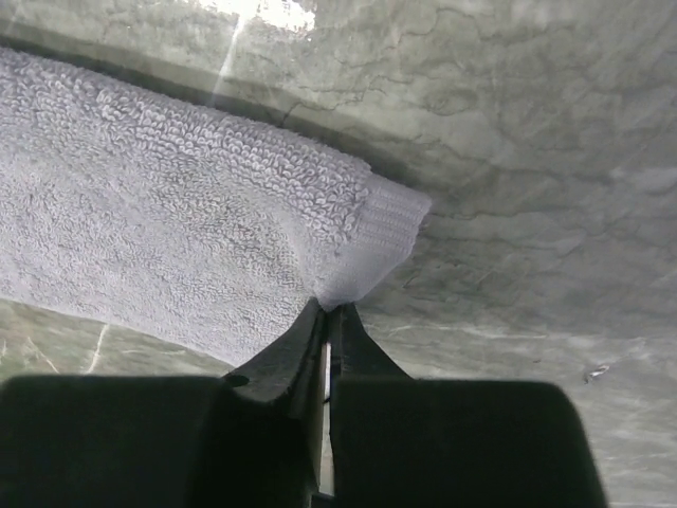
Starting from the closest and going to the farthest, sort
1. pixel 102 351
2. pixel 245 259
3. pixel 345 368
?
1. pixel 345 368
2. pixel 245 259
3. pixel 102 351

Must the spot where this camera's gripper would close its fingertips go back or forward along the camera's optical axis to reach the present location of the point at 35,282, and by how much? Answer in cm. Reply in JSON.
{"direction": "forward", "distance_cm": 2.3}

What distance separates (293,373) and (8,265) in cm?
15.3

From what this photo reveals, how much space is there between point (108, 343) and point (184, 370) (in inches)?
1.68

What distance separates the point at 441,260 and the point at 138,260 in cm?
10.8

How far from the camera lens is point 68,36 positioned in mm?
98

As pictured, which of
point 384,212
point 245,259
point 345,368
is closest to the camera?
point 345,368

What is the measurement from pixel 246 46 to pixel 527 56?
2.30 inches

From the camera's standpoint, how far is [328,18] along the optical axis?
83 mm

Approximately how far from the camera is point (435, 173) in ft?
0.340

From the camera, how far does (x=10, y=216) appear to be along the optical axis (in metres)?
0.144

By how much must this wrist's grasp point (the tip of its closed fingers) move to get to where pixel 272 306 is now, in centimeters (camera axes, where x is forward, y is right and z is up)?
(0.4, -2.2, -0.2)

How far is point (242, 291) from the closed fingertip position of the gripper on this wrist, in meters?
0.033

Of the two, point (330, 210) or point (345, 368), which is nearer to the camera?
point (345, 368)

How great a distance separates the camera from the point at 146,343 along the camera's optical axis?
0.211 m

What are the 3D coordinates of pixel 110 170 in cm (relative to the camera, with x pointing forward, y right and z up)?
(11.7, -6.7, 2.3)

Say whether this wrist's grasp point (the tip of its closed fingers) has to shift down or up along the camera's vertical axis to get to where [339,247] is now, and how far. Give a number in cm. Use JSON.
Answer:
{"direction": "up", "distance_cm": 2.0}

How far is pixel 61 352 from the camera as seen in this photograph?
0.808ft

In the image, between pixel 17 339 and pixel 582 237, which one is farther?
pixel 17 339

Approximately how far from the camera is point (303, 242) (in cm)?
12.0

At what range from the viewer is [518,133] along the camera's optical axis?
92mm

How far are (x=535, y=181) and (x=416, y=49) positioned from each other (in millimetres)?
42

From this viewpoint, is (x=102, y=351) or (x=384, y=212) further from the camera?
(x=102, y=351)

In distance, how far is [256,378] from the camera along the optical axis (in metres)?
0.076

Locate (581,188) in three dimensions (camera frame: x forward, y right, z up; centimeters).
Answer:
(9.8, 5.6, 1.5)

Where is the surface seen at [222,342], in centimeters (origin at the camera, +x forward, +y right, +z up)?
(18.2, -5.4, -4.0)

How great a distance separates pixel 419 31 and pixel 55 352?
274mm
